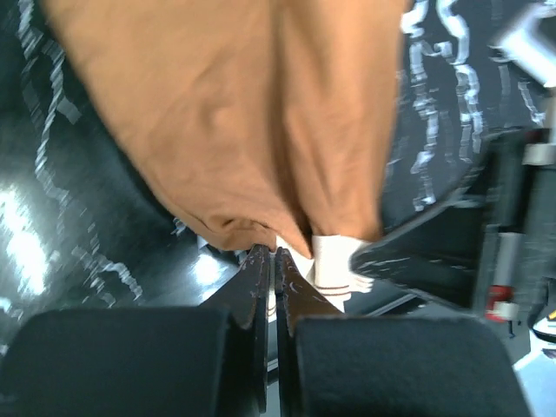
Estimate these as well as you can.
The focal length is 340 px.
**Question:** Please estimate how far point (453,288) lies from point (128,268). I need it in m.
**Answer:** 0.184 m

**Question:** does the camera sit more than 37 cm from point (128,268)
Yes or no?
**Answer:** No

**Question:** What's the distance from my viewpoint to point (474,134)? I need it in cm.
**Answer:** 28.8 cm

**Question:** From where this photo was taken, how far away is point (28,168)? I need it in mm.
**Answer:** 158 mm

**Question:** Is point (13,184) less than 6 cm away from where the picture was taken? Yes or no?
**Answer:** No

